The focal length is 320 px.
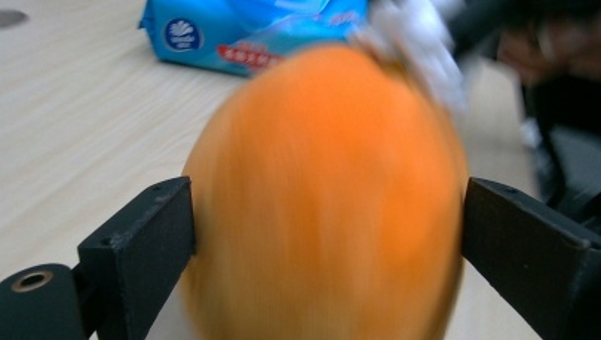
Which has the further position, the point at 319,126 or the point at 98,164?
the point at 98,164

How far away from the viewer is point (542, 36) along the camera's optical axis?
13.8cm

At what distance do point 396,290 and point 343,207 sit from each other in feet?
0.07

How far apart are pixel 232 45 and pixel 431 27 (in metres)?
0.21

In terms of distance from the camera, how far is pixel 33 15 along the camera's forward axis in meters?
0.33

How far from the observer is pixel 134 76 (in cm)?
28.0

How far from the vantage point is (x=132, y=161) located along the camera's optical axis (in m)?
0.21

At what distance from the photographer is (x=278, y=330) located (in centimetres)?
7.5

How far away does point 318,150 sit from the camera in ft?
0.26

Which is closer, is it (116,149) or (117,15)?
(116,149)

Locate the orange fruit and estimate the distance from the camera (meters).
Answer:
(325, 208), 0.074 meters

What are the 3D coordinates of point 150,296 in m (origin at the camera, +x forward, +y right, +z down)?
(0.067, -0.031, 0.026)

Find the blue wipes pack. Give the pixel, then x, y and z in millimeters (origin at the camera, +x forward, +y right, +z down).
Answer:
(244, 30), at (266, -47, -115)

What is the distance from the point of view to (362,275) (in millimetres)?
72

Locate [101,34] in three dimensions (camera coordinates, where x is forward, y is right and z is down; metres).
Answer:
(0.324, -0.202, -0.137)

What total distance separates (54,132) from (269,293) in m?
0.23

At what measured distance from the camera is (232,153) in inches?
3.36

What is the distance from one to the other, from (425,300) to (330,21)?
0.25 m

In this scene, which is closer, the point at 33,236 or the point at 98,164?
the point at 33,236

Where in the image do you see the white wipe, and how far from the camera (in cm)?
(417, 37), 10.4 cm
